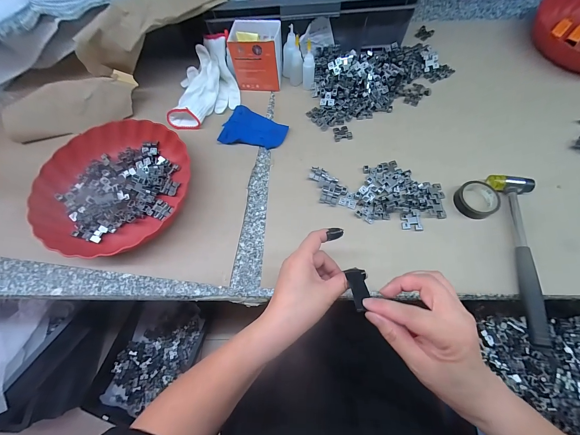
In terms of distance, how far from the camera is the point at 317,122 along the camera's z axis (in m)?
0.492

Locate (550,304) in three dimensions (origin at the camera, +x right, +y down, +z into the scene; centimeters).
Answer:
(56.1, 18.8, 54.2)

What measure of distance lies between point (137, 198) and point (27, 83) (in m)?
0.460

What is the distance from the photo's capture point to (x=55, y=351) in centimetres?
80.9

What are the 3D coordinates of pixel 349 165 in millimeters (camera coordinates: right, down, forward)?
(106, -92, 447)

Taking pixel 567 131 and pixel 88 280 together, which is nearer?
pixel 88 280

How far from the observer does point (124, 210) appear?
41.1 centimetres

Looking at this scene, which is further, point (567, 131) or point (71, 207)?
point (567, 131)

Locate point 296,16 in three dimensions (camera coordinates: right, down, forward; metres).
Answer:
(0.013, -0.375, 0.469)

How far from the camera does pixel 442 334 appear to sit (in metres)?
0.199

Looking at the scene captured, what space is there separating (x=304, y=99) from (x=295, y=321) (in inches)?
17.30

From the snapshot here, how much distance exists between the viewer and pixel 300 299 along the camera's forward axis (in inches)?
9.92

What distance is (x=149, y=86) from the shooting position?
1.720 feet

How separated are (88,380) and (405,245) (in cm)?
132.2

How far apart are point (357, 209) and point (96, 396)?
49.33 inches

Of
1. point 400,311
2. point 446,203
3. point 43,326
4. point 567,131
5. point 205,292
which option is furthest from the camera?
point 43,326

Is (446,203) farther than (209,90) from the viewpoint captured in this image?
No

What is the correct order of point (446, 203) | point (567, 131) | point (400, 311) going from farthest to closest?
point (567, 131), point (446, 203), point (400, 311)

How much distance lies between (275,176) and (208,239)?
0.512 ft

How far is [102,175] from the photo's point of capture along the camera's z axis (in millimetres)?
437

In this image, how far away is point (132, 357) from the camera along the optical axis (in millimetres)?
996

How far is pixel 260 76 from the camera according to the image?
1.667 ft

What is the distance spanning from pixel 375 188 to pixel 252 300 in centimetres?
26.4
